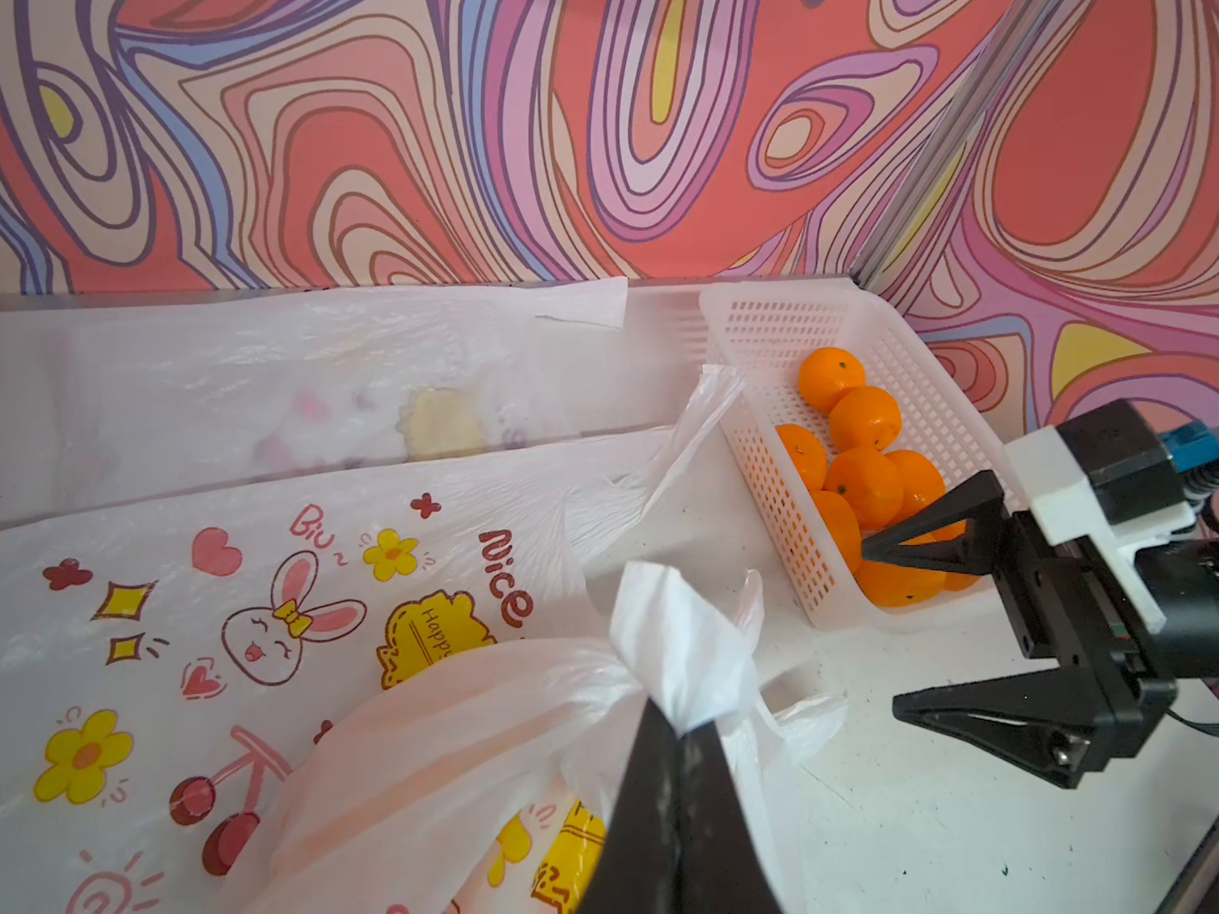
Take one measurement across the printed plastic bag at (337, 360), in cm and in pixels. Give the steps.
Real size ≈ 15.0 cm
Edge pixels: (328, 291), (352, 467)
Size in the image = √((352 - 328)² + (467 - 291)²) = 178 px
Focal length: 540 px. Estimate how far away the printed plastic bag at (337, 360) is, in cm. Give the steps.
Depth = focal length × real size / size in the image = 540 × 15.0 / 178 = 45.5 cm
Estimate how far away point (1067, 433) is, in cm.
21.9
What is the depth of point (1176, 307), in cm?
60.1
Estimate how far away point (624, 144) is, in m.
0.604
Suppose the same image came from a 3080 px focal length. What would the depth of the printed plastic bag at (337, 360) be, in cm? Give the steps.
Depth = focal length × real size / size in the image = 3080 × 15.0 / 178 = 259.6 cm
